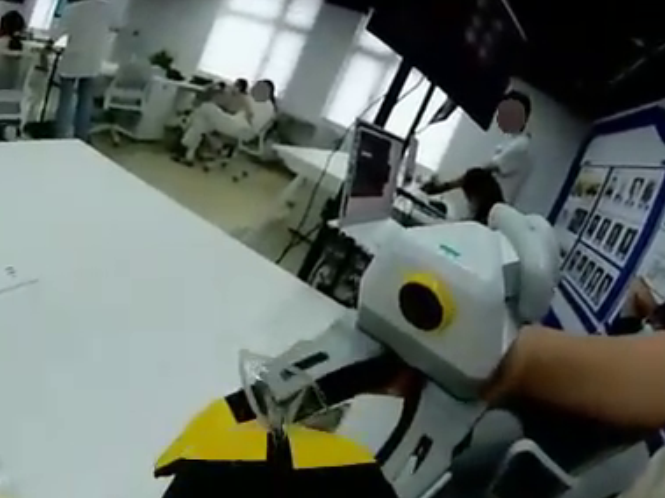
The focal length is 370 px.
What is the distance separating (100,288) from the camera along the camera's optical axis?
46.3cm

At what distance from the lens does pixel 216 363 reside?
45.8cm

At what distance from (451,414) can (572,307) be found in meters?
2.963

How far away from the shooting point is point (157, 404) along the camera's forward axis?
355 millimetres

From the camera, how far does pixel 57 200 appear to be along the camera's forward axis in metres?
0.598

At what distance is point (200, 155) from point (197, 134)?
305mm

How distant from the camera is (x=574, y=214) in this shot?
126.02 inches

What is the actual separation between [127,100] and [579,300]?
4478 mm

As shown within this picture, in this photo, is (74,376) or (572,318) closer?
(74,376)

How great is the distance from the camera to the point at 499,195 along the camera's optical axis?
1.659 metres

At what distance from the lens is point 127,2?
179.10 inches

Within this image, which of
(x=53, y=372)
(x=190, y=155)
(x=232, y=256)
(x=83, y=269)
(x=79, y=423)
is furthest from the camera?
(x=190, y=155)

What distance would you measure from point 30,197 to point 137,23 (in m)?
6.210

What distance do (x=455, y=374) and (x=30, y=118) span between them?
4328 mm

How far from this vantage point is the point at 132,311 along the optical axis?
0.462 metres

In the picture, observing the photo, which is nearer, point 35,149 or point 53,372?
point 53,372

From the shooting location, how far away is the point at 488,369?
142 millimetres

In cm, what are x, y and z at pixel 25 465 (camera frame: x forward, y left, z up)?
(20.3, 26.4, -19.8)

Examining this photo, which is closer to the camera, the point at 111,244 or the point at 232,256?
the point at 111,244

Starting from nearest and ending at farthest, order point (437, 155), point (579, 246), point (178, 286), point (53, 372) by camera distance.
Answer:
1. point (53, 372)
2. point (178, 286)
3. point (579, 246)
4. point (437, 155)

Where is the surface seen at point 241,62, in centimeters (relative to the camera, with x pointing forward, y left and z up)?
(469.7, 122.0, 266.3)

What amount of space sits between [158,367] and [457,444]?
375 mm

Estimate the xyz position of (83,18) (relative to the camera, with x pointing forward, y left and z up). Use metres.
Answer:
(2.169, 2.021, 1.995)
